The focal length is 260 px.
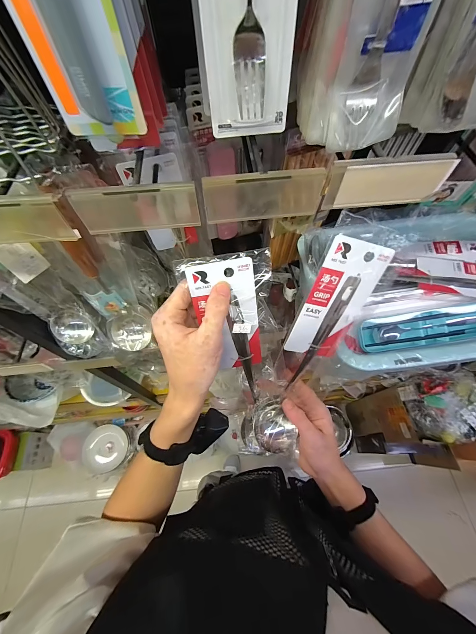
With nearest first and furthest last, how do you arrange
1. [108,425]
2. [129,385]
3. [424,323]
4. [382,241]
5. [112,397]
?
[424,323]
[382,241]
[129,385]
[112,397]
[108,425]

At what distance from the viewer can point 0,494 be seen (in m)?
1.390

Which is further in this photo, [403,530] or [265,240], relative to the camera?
[403,530]

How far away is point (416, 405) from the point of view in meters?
1.030

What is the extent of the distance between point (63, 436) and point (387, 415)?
1.629m

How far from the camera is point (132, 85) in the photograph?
0.174 meters

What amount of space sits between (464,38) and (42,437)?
6.449 ft

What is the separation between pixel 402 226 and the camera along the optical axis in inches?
18.85

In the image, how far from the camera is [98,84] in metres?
0.168

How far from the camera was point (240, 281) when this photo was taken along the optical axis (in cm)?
27.5

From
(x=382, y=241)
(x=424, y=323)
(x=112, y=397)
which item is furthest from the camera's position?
(x=112, y=397)

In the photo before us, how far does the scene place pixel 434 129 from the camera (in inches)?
8.94

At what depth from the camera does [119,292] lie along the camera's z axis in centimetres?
43.2

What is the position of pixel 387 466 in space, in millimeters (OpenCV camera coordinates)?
(910, 913, 1560)

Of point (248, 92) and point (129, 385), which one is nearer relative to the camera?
point (248, 92)

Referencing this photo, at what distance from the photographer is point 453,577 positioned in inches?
52.07

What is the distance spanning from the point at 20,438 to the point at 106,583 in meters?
1.568

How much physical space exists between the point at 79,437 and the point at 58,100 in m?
1.672

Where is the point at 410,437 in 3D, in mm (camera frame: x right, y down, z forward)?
(685, 480, 1020)

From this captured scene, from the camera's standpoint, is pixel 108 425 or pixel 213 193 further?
pixel 108 425

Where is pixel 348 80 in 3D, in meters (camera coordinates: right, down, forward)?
(0.085, -0.182, 0.197)

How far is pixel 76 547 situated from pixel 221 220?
1.196 ft

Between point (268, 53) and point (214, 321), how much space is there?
0.214 meters
